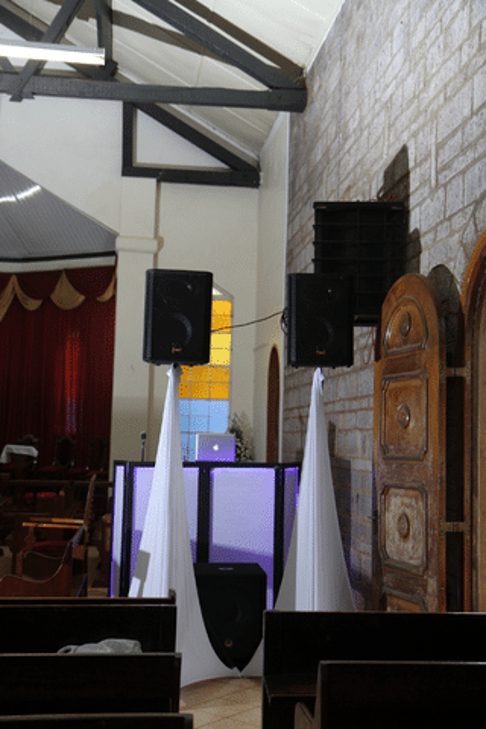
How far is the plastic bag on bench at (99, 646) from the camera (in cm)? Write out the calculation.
Endpoints: (57, 650), (142, 650)
Actual size ≈ 25.0 cm
Apparent size = 142 - 57 = 85 px
Focal length ≈ 760 px
Distance from the camera = focal length · actual size / apparent size = 760 · 25.0 / 85 = 223.5 cm
